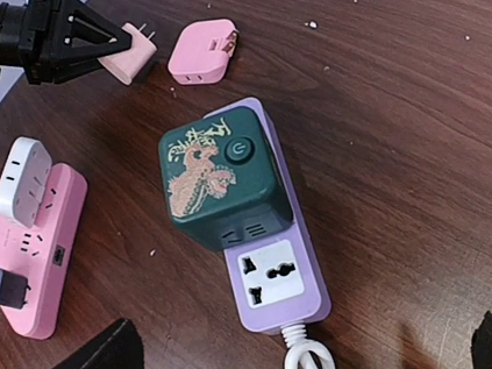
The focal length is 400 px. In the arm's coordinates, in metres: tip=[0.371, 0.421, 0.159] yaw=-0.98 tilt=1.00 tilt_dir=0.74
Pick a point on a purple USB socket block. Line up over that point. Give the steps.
Purple USB socket block: at (300, 300)
Spot straight below the gripper: (364, 353)
Error right in the image ≈ -0.030 m
Error up in the image ≈ 0.031 m
Image right, in the arm's axes = (cos(yaw), sin(yaw)) = (cos(-0.98), sin(-0.98)) = (0.557, -0.830)
Image up, in the arm's axes = (-sin(yaw), cos(yaw)) = (0.830, 0.557)
Move = error right * image right + error up * image up = -0.030 * (0.557, -0.830) + 0.031 * (0.830, 0.557) = (0.009, 0.042) m
Target = tip + move = (0.371, 0.421) + (0.009, 0.042) = (0.380, 0.463) m
Distance to move = sqrt(0.009^2 + 0.042^2) = 0.043 m
Lined up already (within 0.02 m)? 0.043 >= 0.02, so no
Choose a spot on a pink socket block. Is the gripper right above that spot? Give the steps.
Pink socket block: at (36, 252)
Spot straight below the gripper: (364, 353)
Error right in the image ≈ -0.248 m
Error up in the image ≈ 0.061 m
Image right, in the arm's axes = (cos(yaw), sin(yaw)) = (cos(-0.98), sin(-0.98)) = (0.557, -0.830)
Image up, in the arm's axes = (-sin(yaw), cos(yaw)) = (0.830, 0.557)
Move = error right * image right + error up * image up = -0.248 * (0.557, -0.830) + 0.061 * (0.830, 0.557) = (-0.088, 0.240) m
Target = tip + move = (0.371, 0.421) + (-0.088, 0.240) = (0.283, 0.661) m
Distance to move = sqrt((-0.088)^2 + 0.240^2) = 0.256 m
Lined up (within 0.02 m)? 0.256 >= 0.02, so no
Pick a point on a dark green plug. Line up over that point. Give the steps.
Dark green plug: at (225, 193)
Spot straight below the gripper: (364, 353)
Error right in the image ≈ -0.050 m
Error up in the image ≈ 0.072 m
Image right, in the arm's axes = (cos(yaw), sin(yaw)) = (cos(-0.98), sin(-0.98)) = (0.557, -0.830)
Image up, in the arm's axes = (-sin(yaw), cos(yaw)) = (0.830, 0.557)
Move = error right * image right + error up * image up = -0.050 * (0.557, -0.830) + 0.072 * (0.830, 0.557) = (0.032, 0.082) m
Target = tip + move = (0.371, 0.421) + (0.032, 0.082) = (0.403, 0.503) m
Distance to move = sqrt(0.032^2 + 0.082^2) = 0.088 m
Lined up already (within 0.02 m)? 0.088 >= 0.02, so no
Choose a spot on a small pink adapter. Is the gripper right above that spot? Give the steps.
Small pink adapter: at (207, 42)
Spot straight below the gripper: (364, 353)
Error right in the image ≈ -0.116 m
Error up in the image ≈ 0.257 m
Image right, in the arm's axes = (cos(yaw), sin(yaw)) = (cos(-0.98), sin(-0.98)) = (0.557, -0.830)
Image up, in the arm's axes = (-sin(yaw), cos(yaw)) = (0.830, 0.557)
Move = error right * image right + error up * image up = -0.116 * (0.557, -0.830) + 0.257 * (0.830, 0.557) = (0.149, 0.239) m
Target = tip + move = (0.371, 0.421) + (0.149, 0.239) = (0.520, 0.660) m
Distance to move = sqrt(0.149^2 + 0.239^2) = 0.282 m
Lined up (within 0.02 m)? 0.282 >= 0.02, so no
